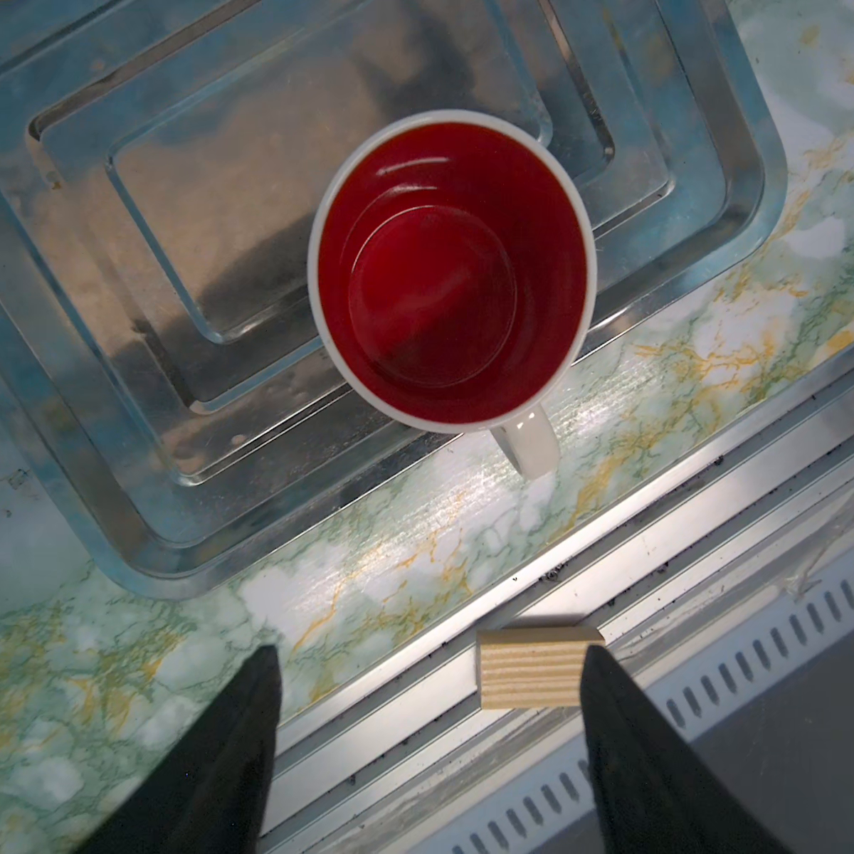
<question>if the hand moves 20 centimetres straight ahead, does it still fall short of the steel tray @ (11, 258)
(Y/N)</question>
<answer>N</answer>
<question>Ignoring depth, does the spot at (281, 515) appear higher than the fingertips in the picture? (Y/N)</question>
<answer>Y.</answer>
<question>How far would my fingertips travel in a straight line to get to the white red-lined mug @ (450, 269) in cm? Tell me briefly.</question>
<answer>Around 15.4 centimetres, I'd say.</answer>
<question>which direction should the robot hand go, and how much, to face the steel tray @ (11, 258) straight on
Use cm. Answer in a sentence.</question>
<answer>The move is 17.3 centimetres to the left and 4.6 centimetres up.</answer>
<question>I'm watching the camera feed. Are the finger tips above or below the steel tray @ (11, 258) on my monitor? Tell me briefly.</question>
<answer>The finger tips appear below the steel tray @ (11, 258) in the photo.</answer>
